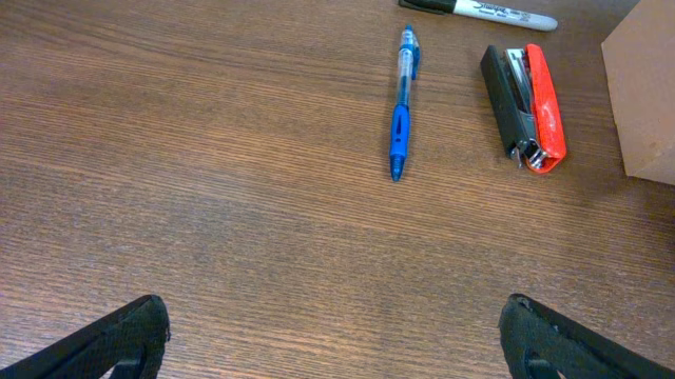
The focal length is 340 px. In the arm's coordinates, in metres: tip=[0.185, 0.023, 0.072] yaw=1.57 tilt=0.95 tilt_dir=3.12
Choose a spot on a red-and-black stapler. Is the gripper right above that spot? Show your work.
Red-and-black stapler: pixel (517, 74)
Spot straight below the gripper: (329, 338)
Error right in the image ≈ 0.128 m
Error up in the image ≈ 0.172 m
Image right, in the arm's axes = (cos(yaw), sin(yaw)) = (cos(1.57), sin(1.57)) = (0.001, 1.000)
Image up, in the arm's axes = (-sin(yaw), cos(yaw)) = (-1.000, 0.001)
Move = error right × image right + error up × image up = 0.128 × (0.001, 1.000) + 0.172 × (-1.000, 0.001) = (-0.172, 0.128) m
New position = tip + move = (0.185, 0.023) + (-0.172, 0.128) = (0.013, 0.151) m
Length of the move = √((-0.172)² + 0.128²) = 0.214 m
Lined up (within 0.02 m)? 0.214 ≥ 0.02, so no
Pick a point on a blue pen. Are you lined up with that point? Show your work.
Blue pen: pixel (408, 52)
Spot straight below the gripper: (329, 338)
Error right in the image ≈ 0.054 m
Error up in the image ≈ 0.198 m
Image right, in the arm's axes = (cos(yaw), sin(yaw)) = (cos(1.57), sin(1.57)) = (0.001, 1.000)
Image up, in the arm's axes = (-sin(yaw), cos(yaw)) = (-1.000, 0.001)
Move = error right × image right + error up × image up = 0.054 × (0.001, 1.000) + 0.198 × (-1.000, 0.001) = (-0.198, 0.054) m
New position = tip + move = (0.185, 0.023) + (-0.198, 0.054) = (-0.013, 0.077) m
Length of the move = √((-0.198)² + 0.054²) = 0.205 m
Lined up (within 0.02 m)? 0.205 ≥ 0.02, so no
